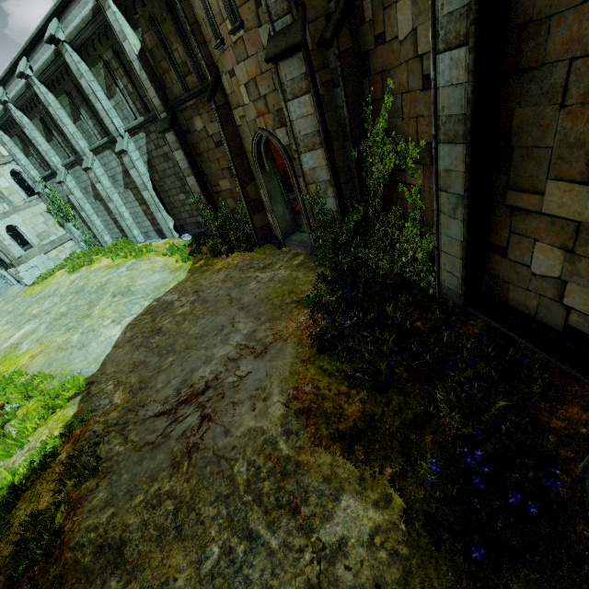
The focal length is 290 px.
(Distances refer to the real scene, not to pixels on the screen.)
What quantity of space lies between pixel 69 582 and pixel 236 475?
2517mm

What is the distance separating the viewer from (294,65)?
6.63 meters

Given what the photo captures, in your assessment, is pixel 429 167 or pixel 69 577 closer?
pixel 69 577

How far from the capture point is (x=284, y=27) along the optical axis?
254 inches

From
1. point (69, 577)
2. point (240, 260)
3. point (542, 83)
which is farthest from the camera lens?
point (240, 260)

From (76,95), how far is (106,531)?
60.4 ft

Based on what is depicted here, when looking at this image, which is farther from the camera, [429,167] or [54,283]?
[54,283]

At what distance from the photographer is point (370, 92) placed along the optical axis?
666 centimetres

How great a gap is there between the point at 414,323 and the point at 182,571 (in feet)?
17.6

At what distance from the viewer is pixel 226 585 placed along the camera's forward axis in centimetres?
367

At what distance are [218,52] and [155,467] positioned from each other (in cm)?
1053

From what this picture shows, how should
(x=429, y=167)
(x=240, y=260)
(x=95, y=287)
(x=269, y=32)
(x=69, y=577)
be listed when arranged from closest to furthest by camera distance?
(x=69, y=577) → (x=429, y=167) → (x=269, y=32) → (x=240, y=260) → (x=95, y=287)

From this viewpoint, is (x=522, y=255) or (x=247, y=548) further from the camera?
(x=522, y=255)

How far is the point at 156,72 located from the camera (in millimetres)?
11914

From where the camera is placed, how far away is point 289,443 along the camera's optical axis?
486 centimetres

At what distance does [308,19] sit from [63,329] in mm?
12602

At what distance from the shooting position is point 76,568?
418cm

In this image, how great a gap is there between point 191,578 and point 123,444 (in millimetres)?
2880

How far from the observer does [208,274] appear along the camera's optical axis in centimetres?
1162

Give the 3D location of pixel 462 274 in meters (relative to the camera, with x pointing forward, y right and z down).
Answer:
(5.30, 3.03, -0.36)

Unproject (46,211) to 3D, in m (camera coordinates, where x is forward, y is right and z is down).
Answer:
(21.39, -18.01, -6.05)

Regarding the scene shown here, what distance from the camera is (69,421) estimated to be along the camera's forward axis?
21.4 feet

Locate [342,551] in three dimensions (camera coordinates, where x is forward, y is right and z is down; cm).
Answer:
(354, 58, 309)
